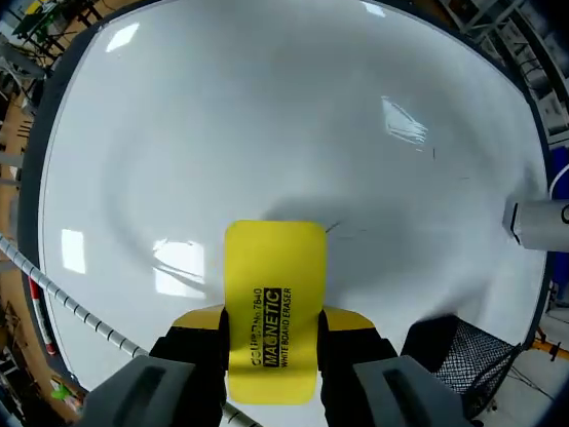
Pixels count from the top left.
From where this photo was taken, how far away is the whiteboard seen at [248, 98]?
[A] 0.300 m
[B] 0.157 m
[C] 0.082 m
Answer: B
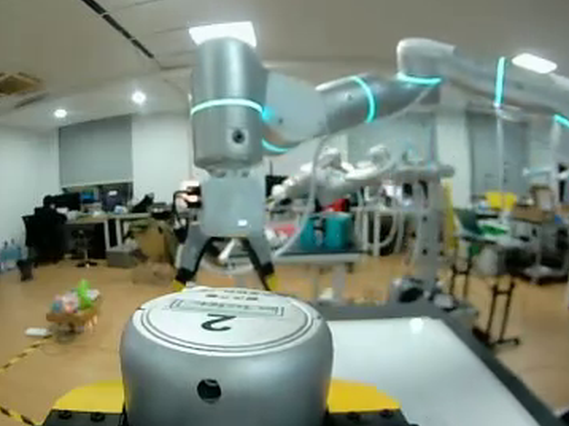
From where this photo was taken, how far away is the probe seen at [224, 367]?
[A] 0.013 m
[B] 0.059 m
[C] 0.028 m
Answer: B
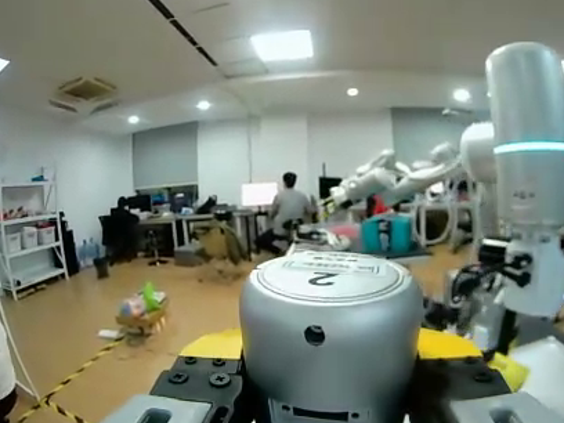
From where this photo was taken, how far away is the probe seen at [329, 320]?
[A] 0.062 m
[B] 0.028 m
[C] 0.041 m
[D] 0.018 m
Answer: A
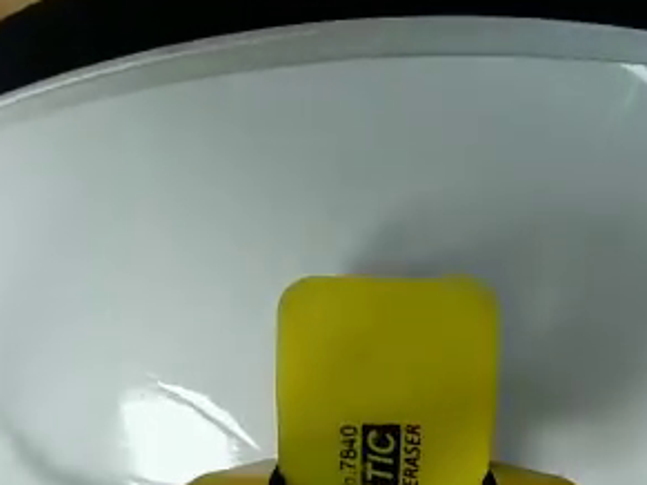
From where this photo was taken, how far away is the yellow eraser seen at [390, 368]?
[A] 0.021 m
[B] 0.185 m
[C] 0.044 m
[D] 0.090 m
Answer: D
